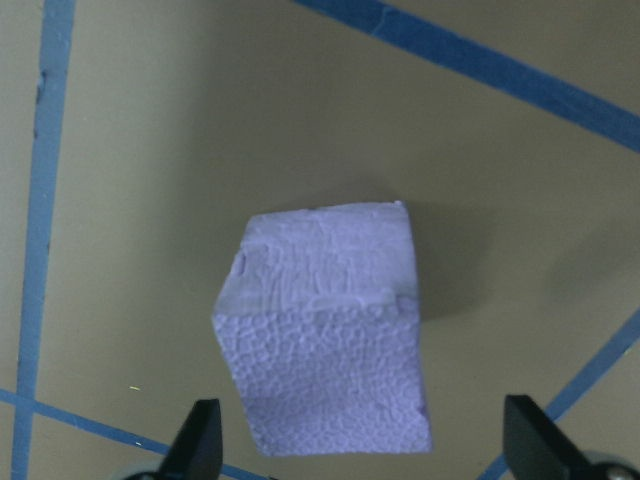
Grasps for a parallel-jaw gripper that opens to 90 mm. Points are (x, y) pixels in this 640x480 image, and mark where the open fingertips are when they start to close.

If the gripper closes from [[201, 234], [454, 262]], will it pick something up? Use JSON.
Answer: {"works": true}

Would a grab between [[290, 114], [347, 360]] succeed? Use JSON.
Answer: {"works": false, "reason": "finger_hits_object"}

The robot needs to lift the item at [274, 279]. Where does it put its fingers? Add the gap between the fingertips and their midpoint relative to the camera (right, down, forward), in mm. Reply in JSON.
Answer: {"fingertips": [[210, 307], [465, 338]], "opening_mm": 87, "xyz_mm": [4, 29, 157]}

